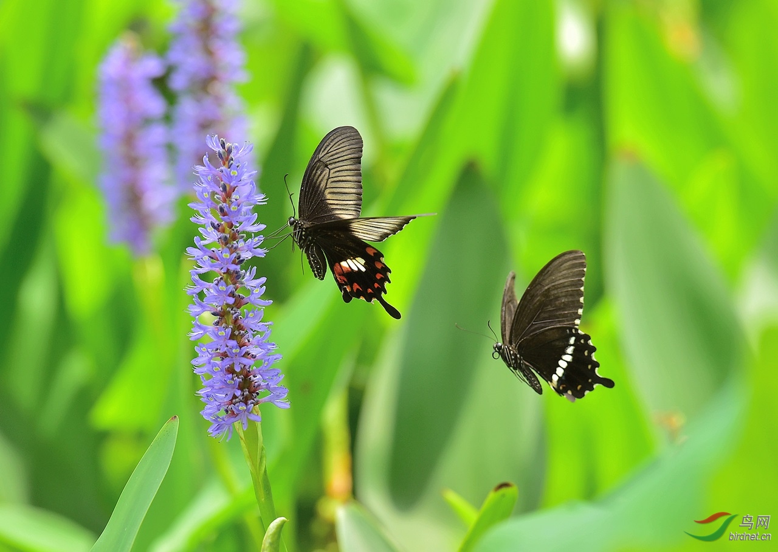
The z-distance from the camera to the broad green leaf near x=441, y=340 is 22.1 inches.
